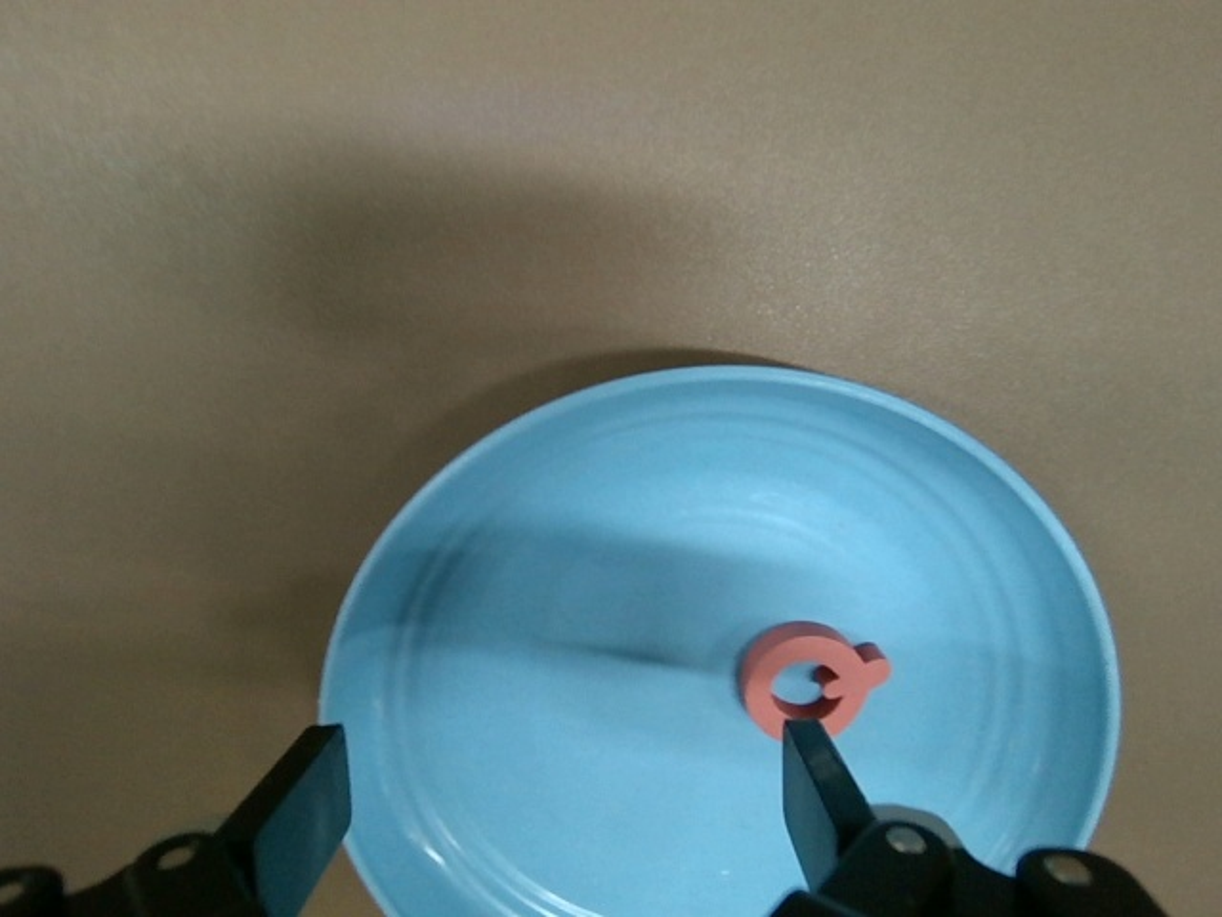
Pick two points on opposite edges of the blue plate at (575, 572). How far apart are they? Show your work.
Real span ≈ 18.4 cm
Edge pixels: (331, 641), (1114, 641)
Span in the image = 1114 − 331 = 783 px
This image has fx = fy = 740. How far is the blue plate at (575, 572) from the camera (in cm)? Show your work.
Depth = focal length × real span ÷ span in the image = 740 × 18.4 ÷ 783 = 17.4 cm
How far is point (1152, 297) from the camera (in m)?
0.178
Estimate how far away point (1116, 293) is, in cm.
17.8
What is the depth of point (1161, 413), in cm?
18.5
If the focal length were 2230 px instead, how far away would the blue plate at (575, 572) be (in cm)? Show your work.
Depth = focal length × real span ÷ span in the image = 2230 × 18.4 ÷ 783 = 52.4 cm
